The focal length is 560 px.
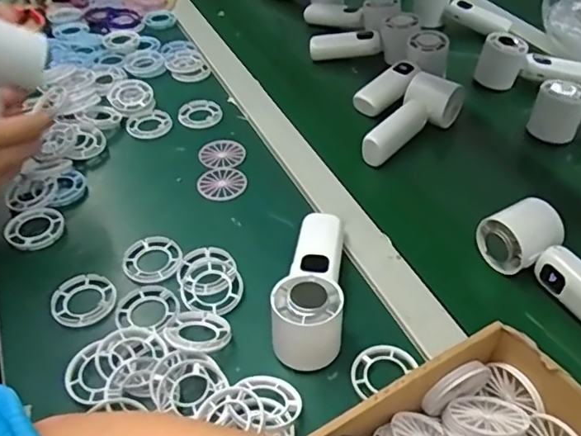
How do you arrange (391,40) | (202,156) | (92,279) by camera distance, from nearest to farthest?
(92,279)
(202,156)
(391,40)

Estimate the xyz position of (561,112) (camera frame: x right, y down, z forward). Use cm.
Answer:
(31.2, -12.1, 63.2)

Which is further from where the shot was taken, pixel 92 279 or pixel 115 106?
pixel 115 106

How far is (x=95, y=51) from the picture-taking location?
2.661 ft

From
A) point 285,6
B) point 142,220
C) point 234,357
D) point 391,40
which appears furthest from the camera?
point 285,6

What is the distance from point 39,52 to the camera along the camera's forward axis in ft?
1.697

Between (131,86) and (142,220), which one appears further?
(131,86)

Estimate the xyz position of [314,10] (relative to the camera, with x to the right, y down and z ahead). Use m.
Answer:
(0.038, -0.332, 0.898)

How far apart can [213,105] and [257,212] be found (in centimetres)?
20.2

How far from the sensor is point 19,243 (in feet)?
1.770

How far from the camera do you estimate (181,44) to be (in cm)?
81.9

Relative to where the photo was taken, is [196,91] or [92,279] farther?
[196,91]

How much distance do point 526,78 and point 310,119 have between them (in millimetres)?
295

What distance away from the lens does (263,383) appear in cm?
41.8

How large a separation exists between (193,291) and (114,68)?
41.7cm

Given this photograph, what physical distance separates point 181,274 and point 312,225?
0.125m

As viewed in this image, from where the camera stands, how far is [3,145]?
19.43 inches

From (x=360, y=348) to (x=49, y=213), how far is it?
32.9 centimetres

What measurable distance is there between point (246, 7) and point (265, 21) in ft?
0.165

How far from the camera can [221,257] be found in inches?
20.52

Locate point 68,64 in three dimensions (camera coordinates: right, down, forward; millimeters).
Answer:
(-299, -206, 773)

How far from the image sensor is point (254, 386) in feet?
1.367

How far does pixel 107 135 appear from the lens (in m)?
0.670
